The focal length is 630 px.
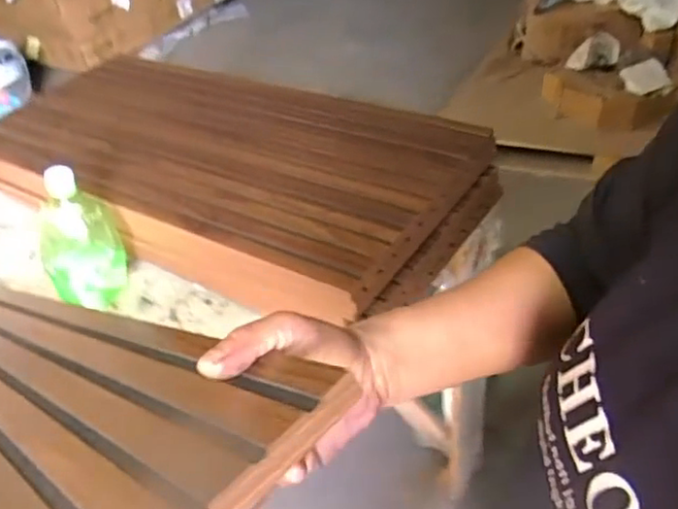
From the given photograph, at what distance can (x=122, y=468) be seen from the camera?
283 millimetres

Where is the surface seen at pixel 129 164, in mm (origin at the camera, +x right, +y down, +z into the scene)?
(-306, -131, 916)

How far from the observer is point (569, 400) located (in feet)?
0.936

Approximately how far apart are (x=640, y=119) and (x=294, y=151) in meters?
2.139

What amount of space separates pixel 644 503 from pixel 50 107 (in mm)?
1090

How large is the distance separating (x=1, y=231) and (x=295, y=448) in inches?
35.40

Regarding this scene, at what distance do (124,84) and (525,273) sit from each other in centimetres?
89.3

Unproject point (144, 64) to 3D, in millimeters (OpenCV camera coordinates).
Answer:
(-366, -355, 1182)

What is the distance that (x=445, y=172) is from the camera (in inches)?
32.36

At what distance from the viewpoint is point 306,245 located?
28.71 inches

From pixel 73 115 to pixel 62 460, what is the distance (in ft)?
2.760

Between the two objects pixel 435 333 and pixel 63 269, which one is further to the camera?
pixel 63 269

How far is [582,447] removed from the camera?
27.0cm

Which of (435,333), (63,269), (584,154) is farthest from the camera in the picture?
(584,154)

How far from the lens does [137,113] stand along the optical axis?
3.312ft

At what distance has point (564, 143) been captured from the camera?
257.3cm

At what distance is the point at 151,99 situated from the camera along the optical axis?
1038 mm

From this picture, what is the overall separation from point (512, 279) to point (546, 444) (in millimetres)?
140

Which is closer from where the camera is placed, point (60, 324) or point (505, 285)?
point (505, 285)

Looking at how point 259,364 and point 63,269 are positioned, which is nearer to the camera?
point 259,364

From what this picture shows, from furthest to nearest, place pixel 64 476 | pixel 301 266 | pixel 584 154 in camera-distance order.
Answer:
1. pixel 584 154
2. pixel 301 266
3. pixel 64 476

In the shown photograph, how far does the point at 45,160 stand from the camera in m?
0.959

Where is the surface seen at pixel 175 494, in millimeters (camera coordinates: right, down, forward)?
(-67, 98, 253)
